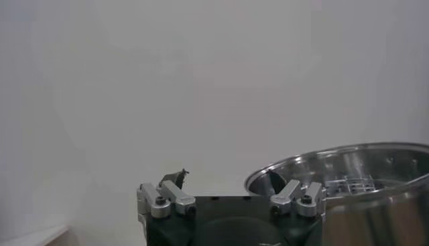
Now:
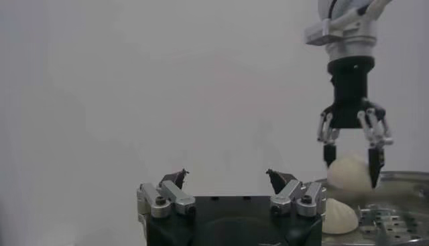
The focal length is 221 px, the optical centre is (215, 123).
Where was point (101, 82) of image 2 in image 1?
[86, 65]
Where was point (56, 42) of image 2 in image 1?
[36, 23]
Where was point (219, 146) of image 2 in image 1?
[206, 127]
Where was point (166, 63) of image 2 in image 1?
[152, 45]
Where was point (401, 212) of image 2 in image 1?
[372, 180]
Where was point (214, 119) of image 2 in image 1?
[201, 101]
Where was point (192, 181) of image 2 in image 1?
[181, 162]
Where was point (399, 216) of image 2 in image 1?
[371, 183]
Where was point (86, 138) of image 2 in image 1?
[73, 122]
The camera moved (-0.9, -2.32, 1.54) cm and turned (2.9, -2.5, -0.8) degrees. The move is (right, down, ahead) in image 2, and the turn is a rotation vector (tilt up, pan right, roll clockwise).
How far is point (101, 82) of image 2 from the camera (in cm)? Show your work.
Same point in image 1: (86, 65)
Lens distortion: small
Corrected for the turn = (86, 65) rotated by (-2.9, 2.5, 0.8) degrees = (101, 76)
Shift in y = 76 − 82 = -6 px, too small to triangulate
Estimated depth ≈ 68.2 cm
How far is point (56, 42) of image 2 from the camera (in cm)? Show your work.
Same point in image 1: (36, 23)
Lens distortion: small
Corrected for the turn = (36, 23) rotated by (-2.9, 2.5, 0.8) degrees = (56, 37)
Shift in y = 37 − 42 = -5 px, too small to triangulate
Estimated depth ≈ 67.4 cm
